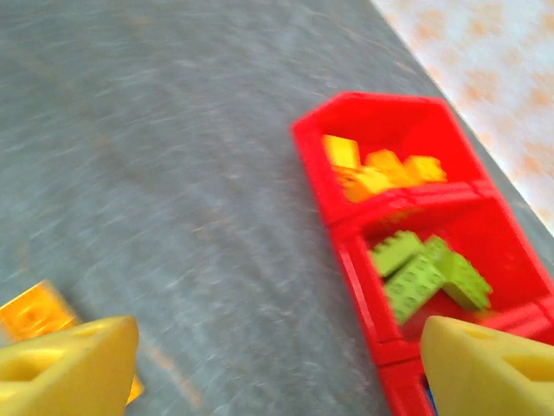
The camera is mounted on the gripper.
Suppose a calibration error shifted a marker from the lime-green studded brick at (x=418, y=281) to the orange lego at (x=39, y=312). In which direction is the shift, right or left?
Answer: left
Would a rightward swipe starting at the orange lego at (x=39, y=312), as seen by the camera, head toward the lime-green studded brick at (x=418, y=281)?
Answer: yes
